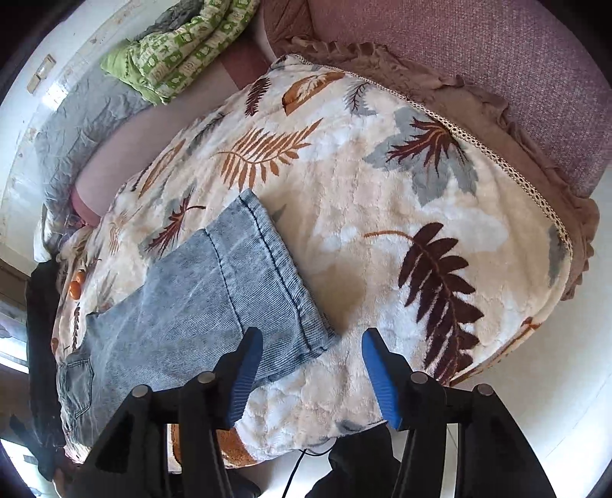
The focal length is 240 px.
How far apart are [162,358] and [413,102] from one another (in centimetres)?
42.5

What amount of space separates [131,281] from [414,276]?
1.270ft

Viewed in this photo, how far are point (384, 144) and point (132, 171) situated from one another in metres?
0.709

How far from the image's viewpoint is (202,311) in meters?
0.202

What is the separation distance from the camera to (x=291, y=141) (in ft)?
0.913

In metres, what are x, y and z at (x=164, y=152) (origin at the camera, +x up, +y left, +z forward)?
(0.316, 0.392, 0.486)

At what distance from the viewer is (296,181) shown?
0.784 feet

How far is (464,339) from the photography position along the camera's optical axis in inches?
5.41

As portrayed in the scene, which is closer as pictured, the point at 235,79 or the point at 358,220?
the point at 358,220

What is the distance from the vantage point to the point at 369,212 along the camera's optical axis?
190 mm

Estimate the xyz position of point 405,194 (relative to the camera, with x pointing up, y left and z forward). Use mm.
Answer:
(66, -82, 184)

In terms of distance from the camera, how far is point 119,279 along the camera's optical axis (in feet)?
1.058

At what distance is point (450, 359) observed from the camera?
0.451ft

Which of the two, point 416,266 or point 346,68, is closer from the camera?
point 416,266

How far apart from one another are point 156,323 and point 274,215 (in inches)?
7.01

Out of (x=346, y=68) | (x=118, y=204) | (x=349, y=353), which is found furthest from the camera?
(x=118, y=204)

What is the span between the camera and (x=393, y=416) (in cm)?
6.2
